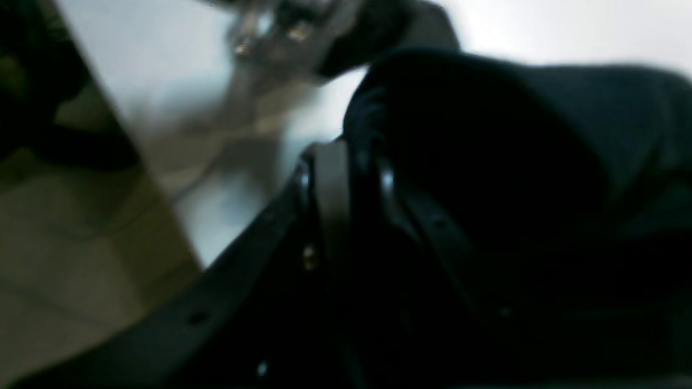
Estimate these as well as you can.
- Please estimate how far pixel 243,186 lies from pixel 516,29. (Unit: m) Digits only.
= 0.187
- From the viewpoint of this shot, is pixel 539,31 under 0.32 m away? (yes/no)
= yes
- How far away from the viewer does pixel 248,101 sit, in m? Digits only.
= 0.208
- Is pixel 676,6 out past 0.48 m from the camera? (yes/no)
= no
- What's the spatial distance between pixel 248,101 and pixel 226,94, in m? Digits only.
= 0.014
- How far away does pixel 516,29 sit from the point where this was shot, in m? Digits only.
= 0.210
- How far off is pixel 235,157 from whoever took this picture, in m? Digits only.
= 0.202
- How far into the scene is pixel 226,94, counting from the camera, in m? Digits only.
= 0.209
